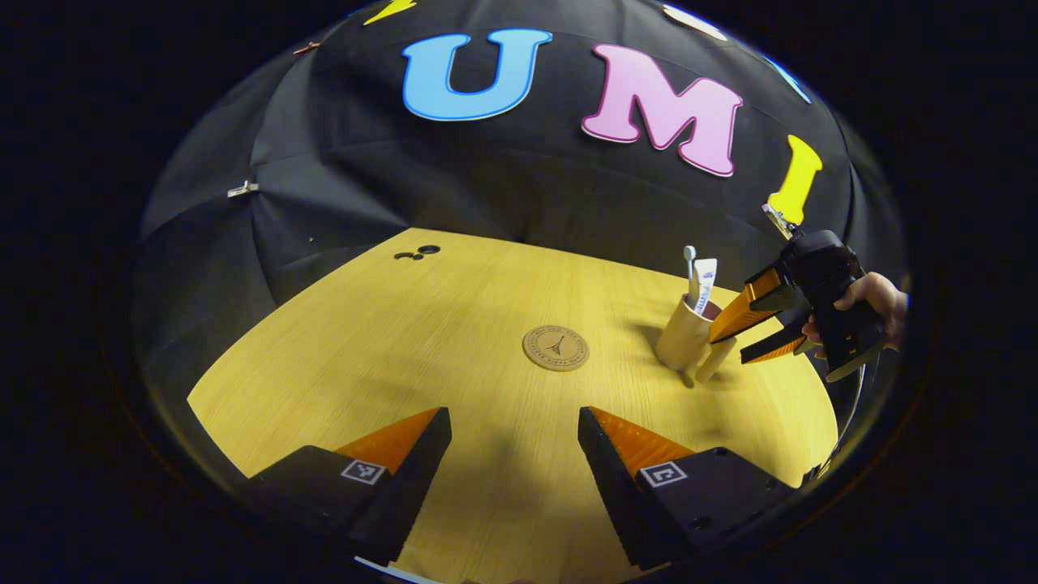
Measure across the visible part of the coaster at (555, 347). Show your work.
Real span ~ 8.8 cm
Edges: (524, 337), (587, 358)
Span in pixels = sqrt((587 - 524)**2 + (358 - 337)**2) = 66 px
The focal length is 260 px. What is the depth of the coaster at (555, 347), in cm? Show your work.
Depth = focal length * real span / span in pixels = 260 * 8.8 / 66 = 34.7 cm
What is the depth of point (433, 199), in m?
0.54
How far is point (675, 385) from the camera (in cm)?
28.2
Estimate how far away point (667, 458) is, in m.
0.08
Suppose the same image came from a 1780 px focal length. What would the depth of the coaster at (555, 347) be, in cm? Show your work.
Depth = focal length * real span / span in pixels = 1780 * 8.8 / 66 = 237.3 cm
